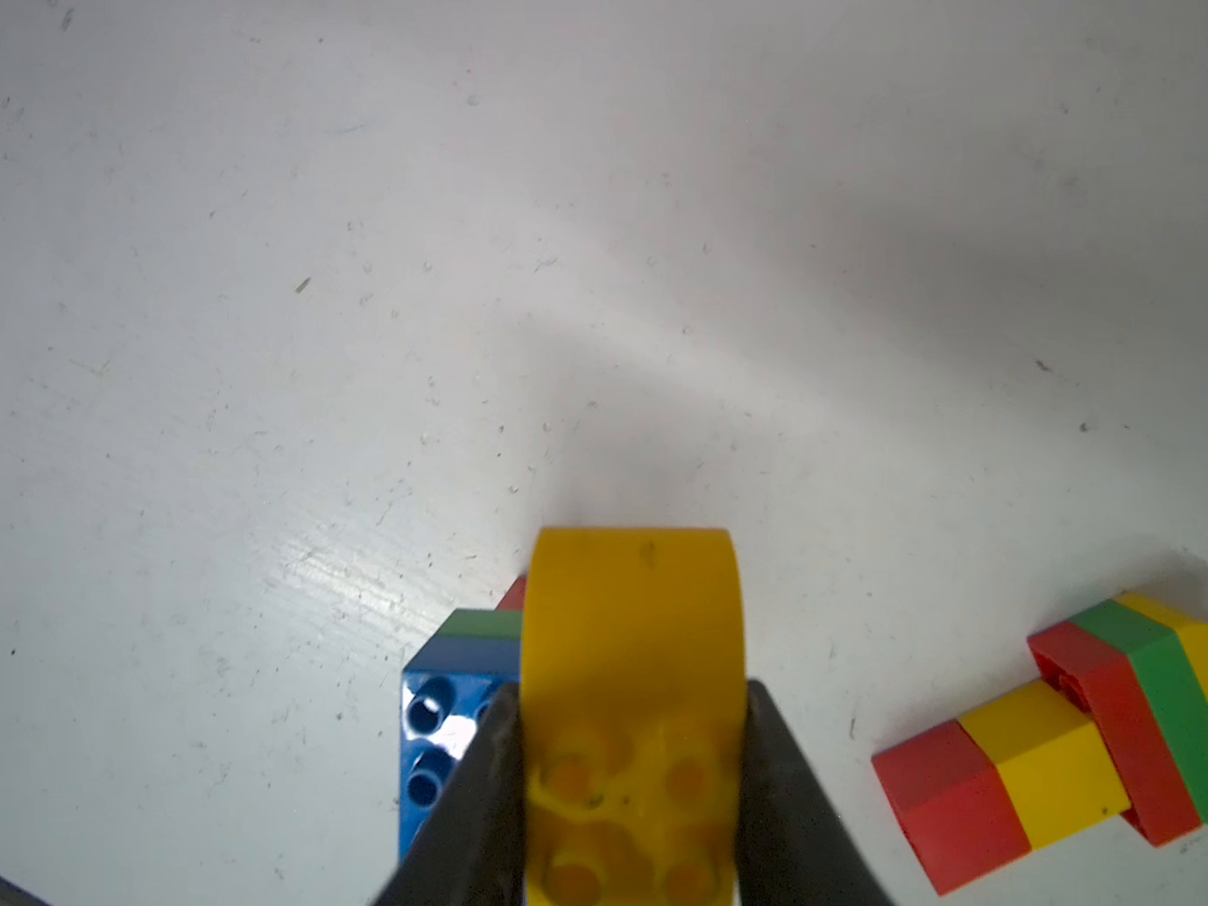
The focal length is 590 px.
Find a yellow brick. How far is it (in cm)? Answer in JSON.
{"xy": [1042, 741], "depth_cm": 21.6}
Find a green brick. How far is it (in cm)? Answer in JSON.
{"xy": [1130, 632], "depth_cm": 22.3}
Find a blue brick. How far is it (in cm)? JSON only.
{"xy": [458, 668], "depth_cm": 14.2}
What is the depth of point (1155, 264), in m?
0.245
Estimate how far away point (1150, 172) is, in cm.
24.5
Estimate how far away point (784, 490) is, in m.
0.251
